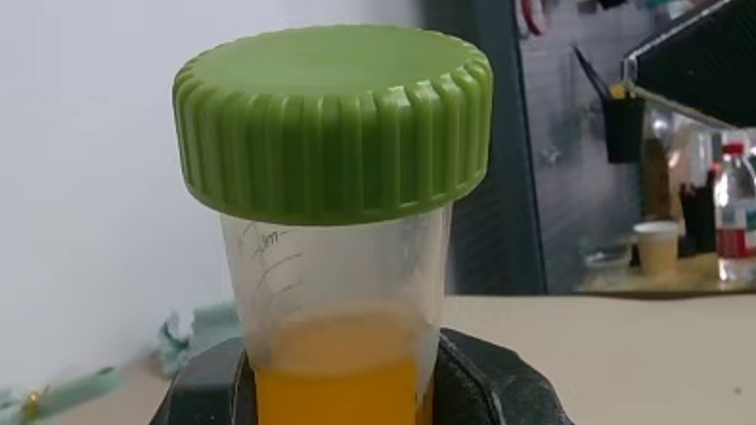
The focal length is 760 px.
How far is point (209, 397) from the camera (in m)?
0.082
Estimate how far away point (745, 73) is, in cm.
15.9
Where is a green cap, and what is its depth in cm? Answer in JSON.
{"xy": [320, 123], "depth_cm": 6.7}
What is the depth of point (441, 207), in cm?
7.4
